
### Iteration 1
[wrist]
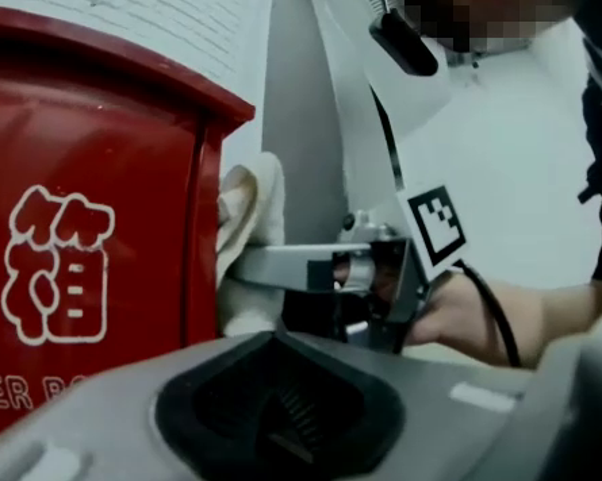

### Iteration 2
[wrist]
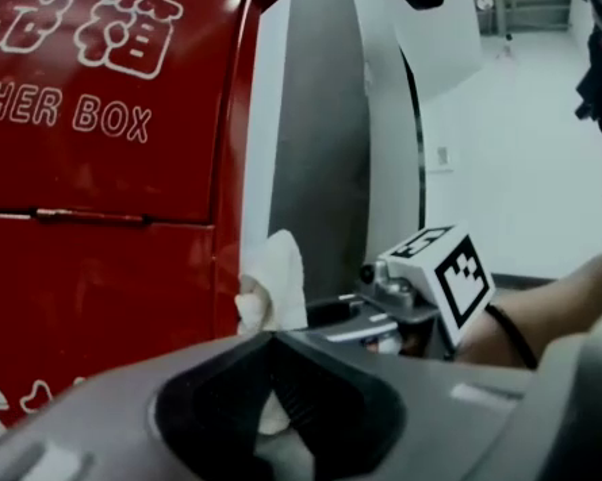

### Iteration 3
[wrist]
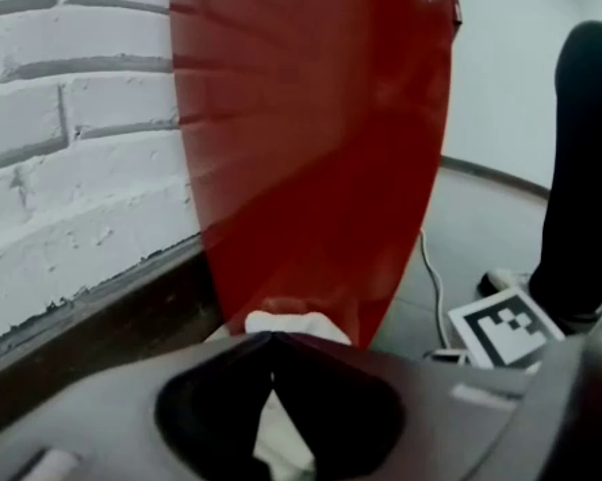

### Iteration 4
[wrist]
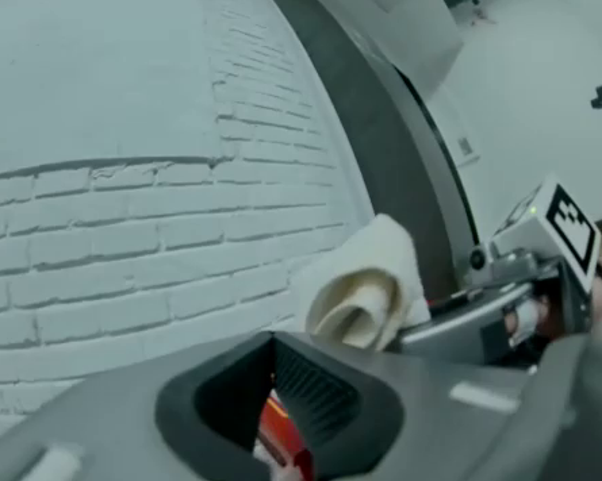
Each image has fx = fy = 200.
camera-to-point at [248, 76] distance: 510 mm.
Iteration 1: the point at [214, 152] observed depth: 125 mm.
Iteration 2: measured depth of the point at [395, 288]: 153 mm.
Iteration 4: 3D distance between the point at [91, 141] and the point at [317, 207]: 549 mm.
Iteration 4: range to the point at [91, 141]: 237 mm.
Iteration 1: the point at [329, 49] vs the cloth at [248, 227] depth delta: 229 mm.
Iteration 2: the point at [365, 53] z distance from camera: 279 mm.
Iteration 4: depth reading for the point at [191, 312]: 317 mm.
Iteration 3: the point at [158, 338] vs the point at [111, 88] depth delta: 79 mm.
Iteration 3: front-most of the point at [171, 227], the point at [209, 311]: The point at [171, 227].
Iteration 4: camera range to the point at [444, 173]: 632 mm.
